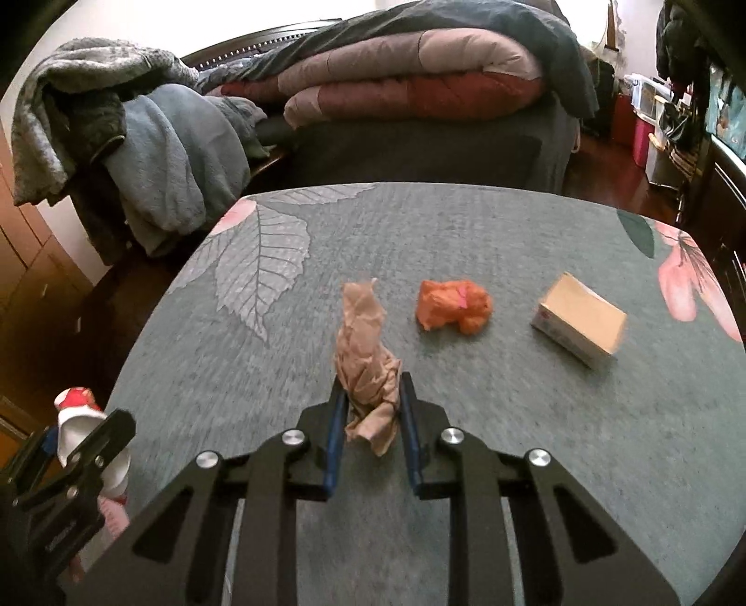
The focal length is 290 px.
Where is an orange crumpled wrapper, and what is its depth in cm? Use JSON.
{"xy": [452, 306], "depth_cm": 14.4}
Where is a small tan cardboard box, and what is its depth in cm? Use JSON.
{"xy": [581, 322], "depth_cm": 12.2}
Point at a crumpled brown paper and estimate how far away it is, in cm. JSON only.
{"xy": [364, 327], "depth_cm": 10.5}
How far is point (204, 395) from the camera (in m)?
0.157
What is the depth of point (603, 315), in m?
0.120
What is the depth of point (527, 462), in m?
0.062
